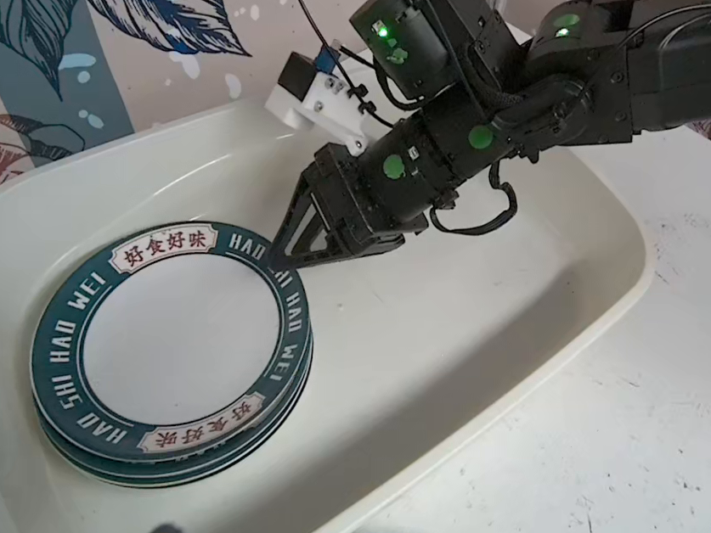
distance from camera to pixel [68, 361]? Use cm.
44cm

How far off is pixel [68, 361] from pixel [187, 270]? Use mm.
99mm

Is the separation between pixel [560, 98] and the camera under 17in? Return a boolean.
true

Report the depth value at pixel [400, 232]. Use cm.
41cm

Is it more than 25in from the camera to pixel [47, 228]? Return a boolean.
false

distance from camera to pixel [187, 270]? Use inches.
19in

